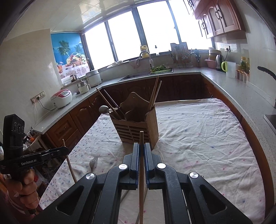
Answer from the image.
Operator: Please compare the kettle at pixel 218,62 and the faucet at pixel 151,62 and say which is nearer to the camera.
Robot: The kettle, it seems.
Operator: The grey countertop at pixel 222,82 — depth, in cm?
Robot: 61.8 centimetres, roughly.
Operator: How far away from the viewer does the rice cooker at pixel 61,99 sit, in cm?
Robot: The camera is 106.0 centimetres from the rice cooker at pixel 61,99.
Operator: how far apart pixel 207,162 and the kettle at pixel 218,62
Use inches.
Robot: Around 52.6 inches.
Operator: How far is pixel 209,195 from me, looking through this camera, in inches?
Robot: Around 1.6 inches.
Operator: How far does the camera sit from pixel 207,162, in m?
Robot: Somewhere near 0.252 metres.
